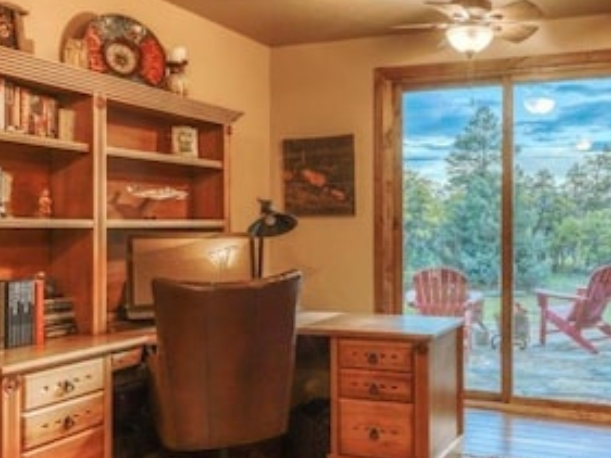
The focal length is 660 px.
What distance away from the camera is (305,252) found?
16.0ft

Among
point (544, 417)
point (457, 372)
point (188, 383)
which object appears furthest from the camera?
point (544, 417)

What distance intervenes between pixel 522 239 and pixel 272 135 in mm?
1999

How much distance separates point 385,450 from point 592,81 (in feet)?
8.59

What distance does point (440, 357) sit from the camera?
3.17 metres

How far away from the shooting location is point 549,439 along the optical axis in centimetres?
366

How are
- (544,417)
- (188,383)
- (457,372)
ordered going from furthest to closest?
1. (544,417)
2. (457,372)
3. (188,383)

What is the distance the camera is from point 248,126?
479 centimetres

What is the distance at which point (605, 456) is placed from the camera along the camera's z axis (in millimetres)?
3340

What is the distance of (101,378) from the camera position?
294 centimetres

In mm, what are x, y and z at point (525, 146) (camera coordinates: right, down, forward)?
(1474, -553, 4233)

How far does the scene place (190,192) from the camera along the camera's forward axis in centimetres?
420

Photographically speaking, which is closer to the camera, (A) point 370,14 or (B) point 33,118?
(B) point 33,118

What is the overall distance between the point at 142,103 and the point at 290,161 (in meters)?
1.62

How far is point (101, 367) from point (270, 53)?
9.30ft

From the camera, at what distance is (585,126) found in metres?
4.03

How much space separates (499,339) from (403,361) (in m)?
1.53

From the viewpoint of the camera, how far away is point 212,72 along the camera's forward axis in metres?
4.42

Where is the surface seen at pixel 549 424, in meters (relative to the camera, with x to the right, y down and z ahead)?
(1.51, 1.21, 3.94)

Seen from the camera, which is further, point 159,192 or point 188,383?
point 159,192

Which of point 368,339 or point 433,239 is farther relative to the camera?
point 433,239

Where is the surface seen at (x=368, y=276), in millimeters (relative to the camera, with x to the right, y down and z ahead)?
(462, 336, 4658)

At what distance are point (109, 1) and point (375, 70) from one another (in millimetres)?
1790
